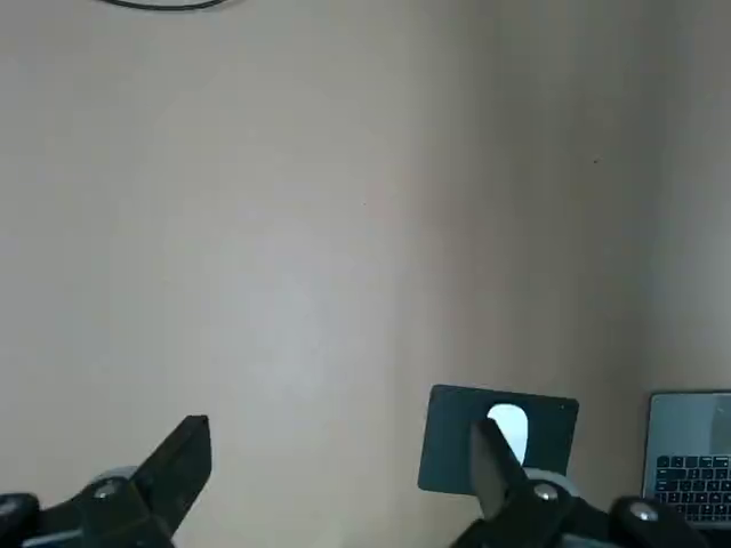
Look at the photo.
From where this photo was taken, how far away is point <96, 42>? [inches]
around 21.9 inches
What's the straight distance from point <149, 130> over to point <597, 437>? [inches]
around 29.1 inches
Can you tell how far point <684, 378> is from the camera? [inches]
around 23.8 inches
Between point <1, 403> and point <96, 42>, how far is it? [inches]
around 20.5 inches
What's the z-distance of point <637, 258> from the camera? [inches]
around 22.9 inches
